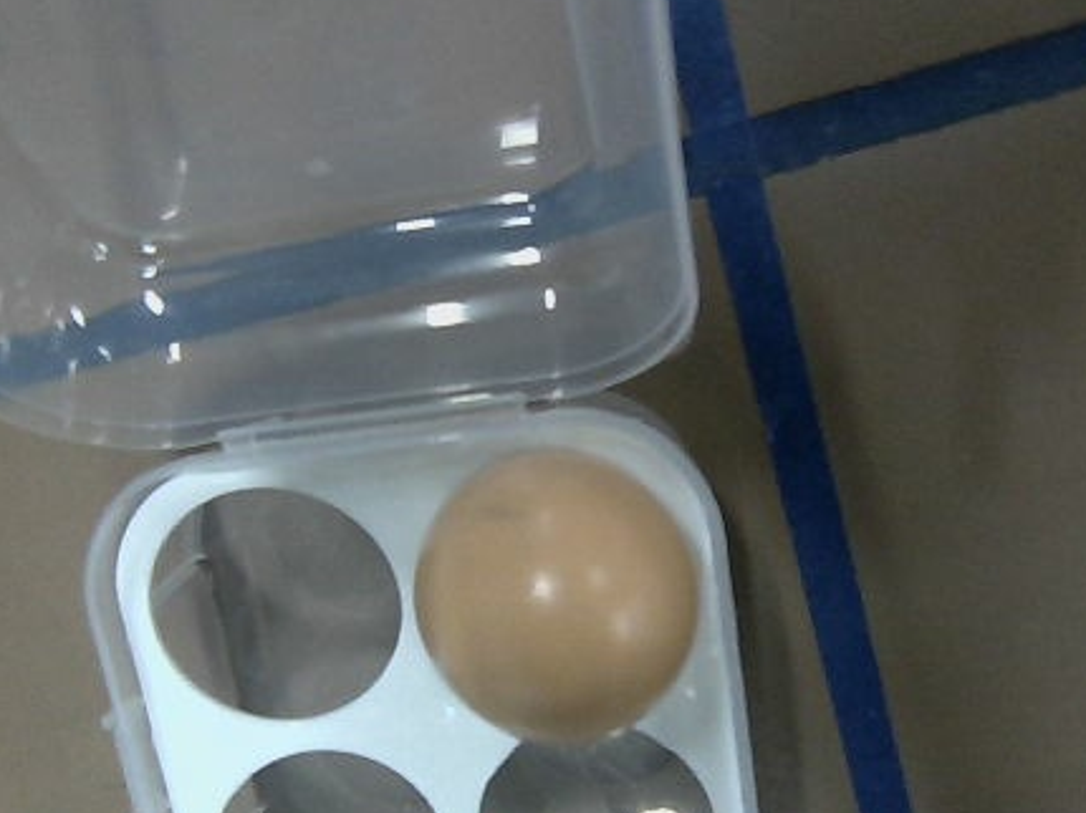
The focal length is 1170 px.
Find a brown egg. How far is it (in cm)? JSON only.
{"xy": [559, 571], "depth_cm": 16.1}
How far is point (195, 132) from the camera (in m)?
0.201
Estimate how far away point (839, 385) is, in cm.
20.7
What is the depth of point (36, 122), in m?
0.201
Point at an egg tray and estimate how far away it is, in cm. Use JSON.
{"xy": [195, 751], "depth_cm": 19.5}
